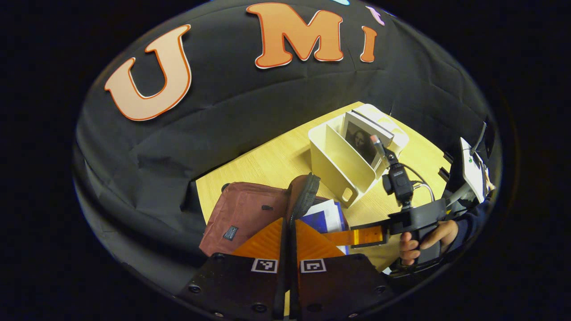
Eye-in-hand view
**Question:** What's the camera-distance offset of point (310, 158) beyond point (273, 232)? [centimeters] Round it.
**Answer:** 48

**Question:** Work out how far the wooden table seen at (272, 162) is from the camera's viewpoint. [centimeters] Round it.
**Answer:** 61

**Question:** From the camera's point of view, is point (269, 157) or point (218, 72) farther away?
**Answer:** point (269, 157)

